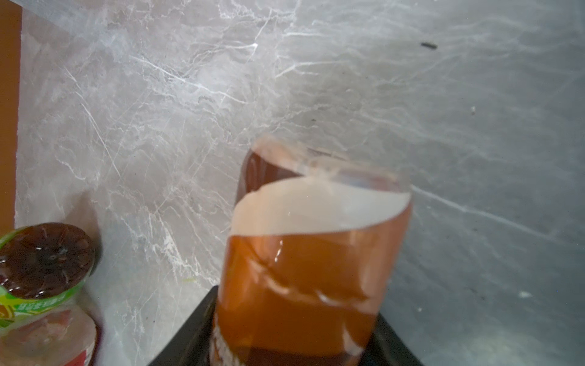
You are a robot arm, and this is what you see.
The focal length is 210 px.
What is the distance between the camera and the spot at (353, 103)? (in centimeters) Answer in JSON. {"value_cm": 10.8}
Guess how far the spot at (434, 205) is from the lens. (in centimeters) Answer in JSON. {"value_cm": 9.1}
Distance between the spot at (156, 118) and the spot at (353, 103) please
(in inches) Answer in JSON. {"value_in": 6.4}
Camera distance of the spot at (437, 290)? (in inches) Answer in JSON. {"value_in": 3.5}
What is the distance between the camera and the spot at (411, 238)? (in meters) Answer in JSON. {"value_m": 0.094}
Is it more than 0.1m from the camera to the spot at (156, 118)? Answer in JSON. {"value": true}
